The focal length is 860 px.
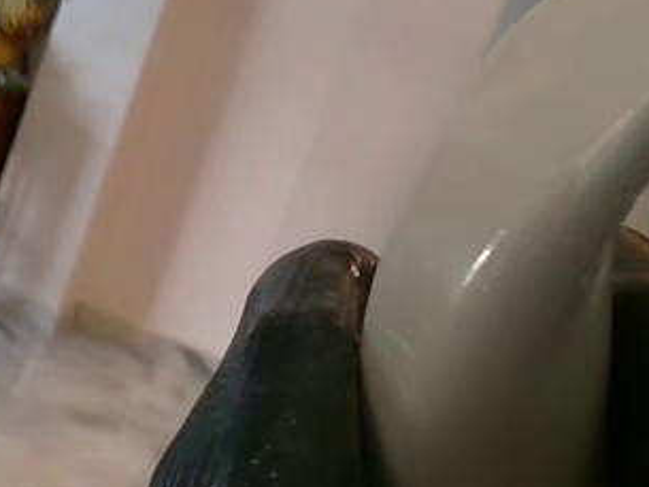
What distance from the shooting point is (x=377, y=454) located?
0.205 feet

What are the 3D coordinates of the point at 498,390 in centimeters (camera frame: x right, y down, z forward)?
(1.3, 1.1, 6.3)

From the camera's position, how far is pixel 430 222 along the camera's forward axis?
0.07 meters

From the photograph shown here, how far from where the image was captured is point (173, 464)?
0.220 feet

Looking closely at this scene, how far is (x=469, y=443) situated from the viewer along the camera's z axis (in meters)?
0.06

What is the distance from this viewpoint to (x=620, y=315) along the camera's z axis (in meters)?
0.07

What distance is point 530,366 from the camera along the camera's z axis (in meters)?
0.06

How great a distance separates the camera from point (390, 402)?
0.06 m

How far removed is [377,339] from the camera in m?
0.06

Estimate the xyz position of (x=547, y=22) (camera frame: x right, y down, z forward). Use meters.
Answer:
(0.018, -0.018, 0.069)

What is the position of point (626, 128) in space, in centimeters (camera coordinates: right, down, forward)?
(2.1, -0.8, 6.0)

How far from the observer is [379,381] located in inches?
2.46
